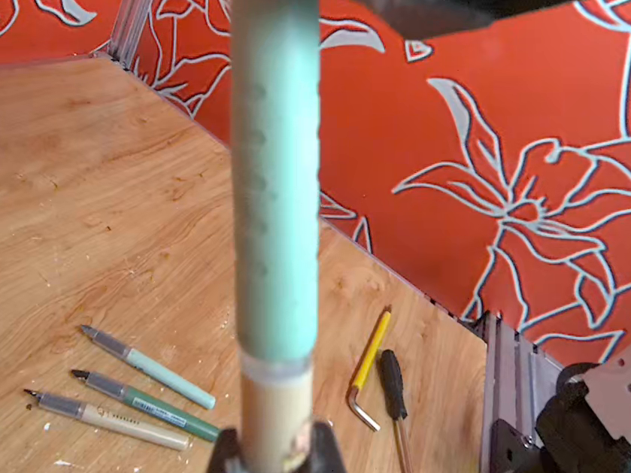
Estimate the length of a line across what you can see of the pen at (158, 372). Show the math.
Physical size: about 12.6 cm
Edge pixels: (80, 326), (215, 405)
Size in the image = sqrt((215 - 80)^2 + (405 - 326)^2) = 156 px
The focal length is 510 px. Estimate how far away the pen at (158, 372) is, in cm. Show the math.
Distance = focal length * physical size / size in the image = 510 * 12.6 / 156 = 41.2 cm
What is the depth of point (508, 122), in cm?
68.8
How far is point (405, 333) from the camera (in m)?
0.62
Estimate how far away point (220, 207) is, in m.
0.65
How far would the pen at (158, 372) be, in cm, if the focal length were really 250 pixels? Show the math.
Distance = focal length * physical size / size in the image = 250 * 12.6 / 156 = 20.2 cm
